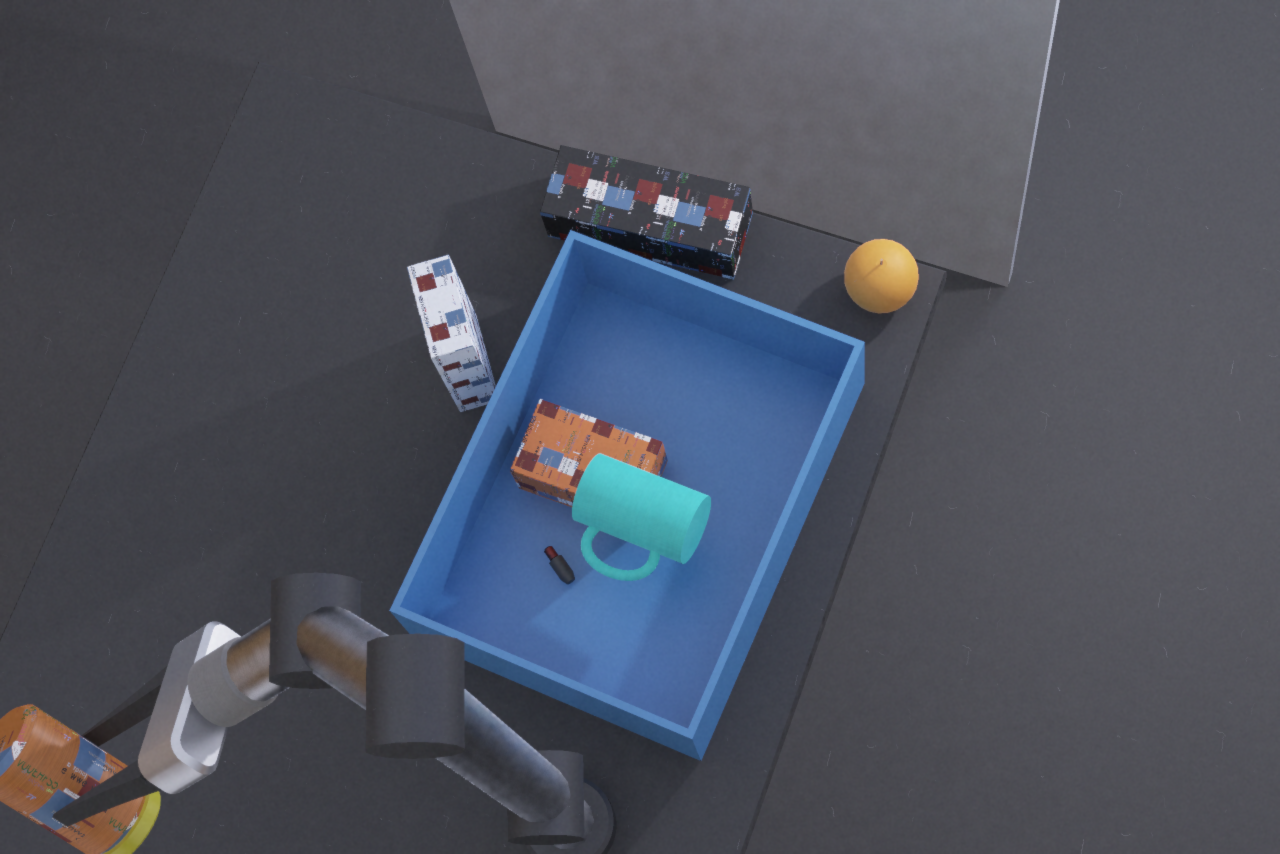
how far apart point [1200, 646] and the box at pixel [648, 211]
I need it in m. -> around 1.18 m
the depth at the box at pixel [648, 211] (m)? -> around 2.24 m
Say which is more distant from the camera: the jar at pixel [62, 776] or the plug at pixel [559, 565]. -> the plug
